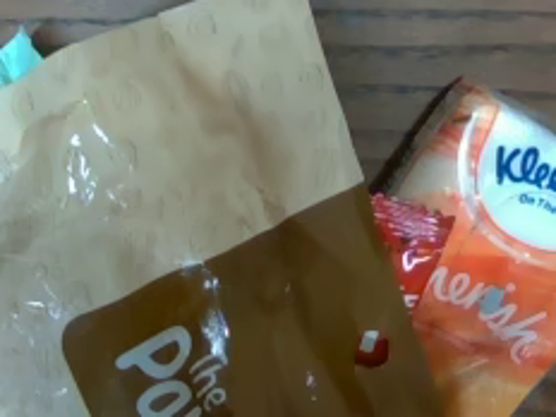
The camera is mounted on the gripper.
distance camera to the point at (29,363) = 0.141 meters
the point at (473,73) to the point at (485,188) straight line = 0.035 meters
depth of the point at (439,32) = 0.179 meters
spatial distance the point at (269,65) to the point at (439,32) = 0.057 meters
the point at (485,188) distance to camera = 0.161 meters
the point at (473,73)-the point at (221,49) closer to camera = the point at (221,49)
the point at (22,212) distance from lens = 0.137 meters
